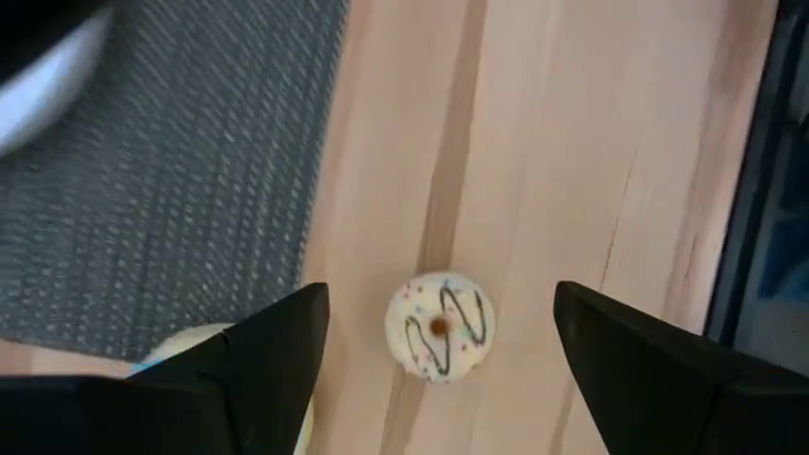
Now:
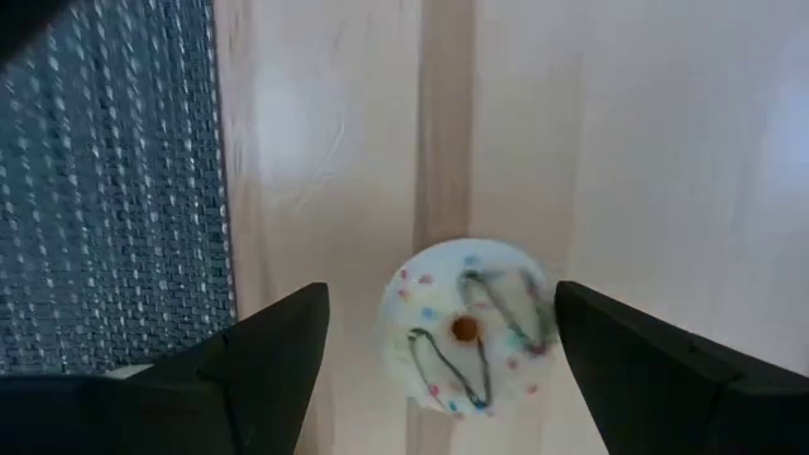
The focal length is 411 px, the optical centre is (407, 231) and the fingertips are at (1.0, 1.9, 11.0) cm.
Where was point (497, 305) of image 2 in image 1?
[459, 310]
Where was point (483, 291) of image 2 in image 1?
[452, 300]
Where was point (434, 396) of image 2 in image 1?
[415, 361]
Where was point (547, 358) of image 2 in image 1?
[484, 347]
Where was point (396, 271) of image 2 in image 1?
[404, 283]
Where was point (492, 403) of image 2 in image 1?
[449, 372]
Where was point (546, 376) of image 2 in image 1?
[482, 358]
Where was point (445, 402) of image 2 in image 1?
[421, 367]
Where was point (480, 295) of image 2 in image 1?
[450, 302]
